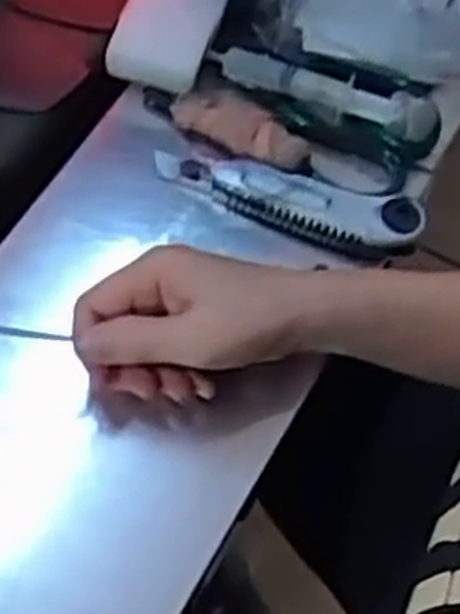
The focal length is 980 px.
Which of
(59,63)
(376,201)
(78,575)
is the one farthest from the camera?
(59,63)

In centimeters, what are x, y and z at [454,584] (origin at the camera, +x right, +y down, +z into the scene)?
(7.5, 9.3, 33.2)

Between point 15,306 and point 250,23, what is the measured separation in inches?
9.69

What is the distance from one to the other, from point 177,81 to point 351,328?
0.232 meters

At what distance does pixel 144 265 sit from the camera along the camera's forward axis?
0.499m

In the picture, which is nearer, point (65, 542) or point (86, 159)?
point (65, 542)

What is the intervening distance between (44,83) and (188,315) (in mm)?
244

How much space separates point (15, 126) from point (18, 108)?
1.5 cm

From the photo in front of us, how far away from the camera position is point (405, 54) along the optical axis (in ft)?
2.005

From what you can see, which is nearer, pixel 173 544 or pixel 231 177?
pixel 173 544

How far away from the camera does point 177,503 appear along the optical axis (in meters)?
0.518

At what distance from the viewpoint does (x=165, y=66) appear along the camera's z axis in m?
0.632

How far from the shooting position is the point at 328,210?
1.894ft

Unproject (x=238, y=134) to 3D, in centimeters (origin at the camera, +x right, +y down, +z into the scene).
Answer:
(0.5, -10.6, 59.6)

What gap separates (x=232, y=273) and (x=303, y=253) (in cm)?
8.9

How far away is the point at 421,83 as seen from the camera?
2.054ft

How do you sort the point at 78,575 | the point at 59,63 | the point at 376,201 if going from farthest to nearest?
the point at 59,63 → the point at 376,201 → the point at 78,575

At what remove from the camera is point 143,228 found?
23.31 inches

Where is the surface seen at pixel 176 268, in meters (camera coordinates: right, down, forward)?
(-0.027, -0.020, 0.498)

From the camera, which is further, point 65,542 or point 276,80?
point 276,80

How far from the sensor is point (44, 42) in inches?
25.72

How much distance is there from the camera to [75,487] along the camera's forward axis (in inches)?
20.44

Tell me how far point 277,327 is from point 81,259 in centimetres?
15.1
